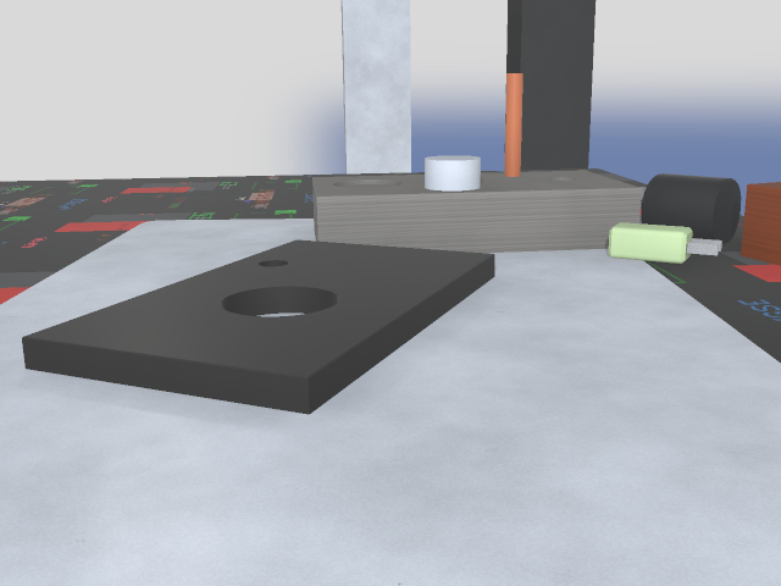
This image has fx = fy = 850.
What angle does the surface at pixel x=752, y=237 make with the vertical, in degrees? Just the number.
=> 0
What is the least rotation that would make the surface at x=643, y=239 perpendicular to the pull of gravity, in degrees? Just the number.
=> 88
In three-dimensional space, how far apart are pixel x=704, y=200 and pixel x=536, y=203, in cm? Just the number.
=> 10.5
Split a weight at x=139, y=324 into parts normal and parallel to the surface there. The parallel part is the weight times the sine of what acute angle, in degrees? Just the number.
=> 0
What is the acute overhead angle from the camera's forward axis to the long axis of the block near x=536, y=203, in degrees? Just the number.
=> 84
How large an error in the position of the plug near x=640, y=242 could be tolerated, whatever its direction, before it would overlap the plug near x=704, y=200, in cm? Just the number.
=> 3.2
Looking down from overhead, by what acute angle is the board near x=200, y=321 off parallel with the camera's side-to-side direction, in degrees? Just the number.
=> 67
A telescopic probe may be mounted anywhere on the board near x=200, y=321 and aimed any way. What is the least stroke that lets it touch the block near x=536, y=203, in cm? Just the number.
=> 0.9
